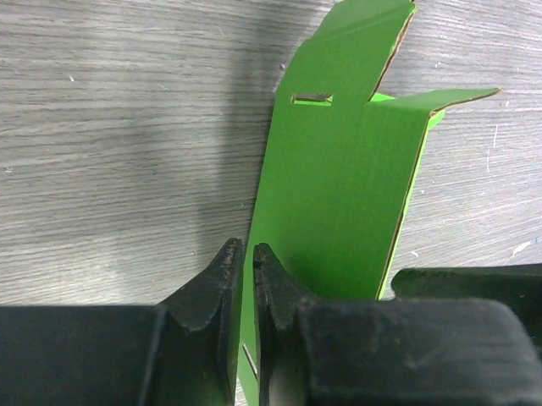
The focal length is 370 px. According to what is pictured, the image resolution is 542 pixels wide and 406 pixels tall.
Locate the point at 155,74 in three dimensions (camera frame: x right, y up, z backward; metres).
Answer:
(-0.049, 0.054, -0.151)

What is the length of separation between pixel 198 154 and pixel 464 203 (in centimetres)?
23.1

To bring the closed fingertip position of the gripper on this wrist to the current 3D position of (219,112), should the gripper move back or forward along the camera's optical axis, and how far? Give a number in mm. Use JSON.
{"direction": "forward", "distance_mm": 22}

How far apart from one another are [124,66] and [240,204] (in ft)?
0.280

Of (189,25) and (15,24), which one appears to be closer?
(15,24)

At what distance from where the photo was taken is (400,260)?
27.9 centimetres

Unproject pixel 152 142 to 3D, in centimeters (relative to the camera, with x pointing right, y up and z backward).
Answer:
(-5.3, 2.7, -15.9)

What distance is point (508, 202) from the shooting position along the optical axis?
1.104ft

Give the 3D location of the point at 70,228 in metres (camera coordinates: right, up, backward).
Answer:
(-0.086, -0.011, -0.151)

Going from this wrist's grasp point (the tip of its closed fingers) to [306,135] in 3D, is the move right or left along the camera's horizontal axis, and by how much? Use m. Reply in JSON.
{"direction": "right", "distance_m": 0.024}

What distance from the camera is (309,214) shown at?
137 mm

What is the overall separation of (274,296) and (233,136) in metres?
0.109

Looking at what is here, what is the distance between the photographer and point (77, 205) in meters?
0.150

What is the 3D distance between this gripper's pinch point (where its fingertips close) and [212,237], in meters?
0.045

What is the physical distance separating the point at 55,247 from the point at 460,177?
0.905 ft

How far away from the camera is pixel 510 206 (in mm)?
342

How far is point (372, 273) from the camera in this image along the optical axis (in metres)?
0.109

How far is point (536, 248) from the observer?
396mm

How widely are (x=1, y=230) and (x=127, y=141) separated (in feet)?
0.198

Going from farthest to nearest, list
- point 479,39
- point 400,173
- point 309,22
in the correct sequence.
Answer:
point 479,39
point 309,22
point 400,173

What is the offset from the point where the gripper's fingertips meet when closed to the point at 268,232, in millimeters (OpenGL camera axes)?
(9, 6, -15)

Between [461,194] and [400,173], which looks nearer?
[400,173]

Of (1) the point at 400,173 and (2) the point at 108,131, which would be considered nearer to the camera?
(1) the point at 400,173

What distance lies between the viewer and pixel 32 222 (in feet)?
0.469

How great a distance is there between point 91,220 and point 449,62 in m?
0.234

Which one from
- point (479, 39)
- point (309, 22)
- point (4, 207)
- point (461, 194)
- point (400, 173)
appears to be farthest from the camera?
point (461, 194)

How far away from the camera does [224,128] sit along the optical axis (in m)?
0.175
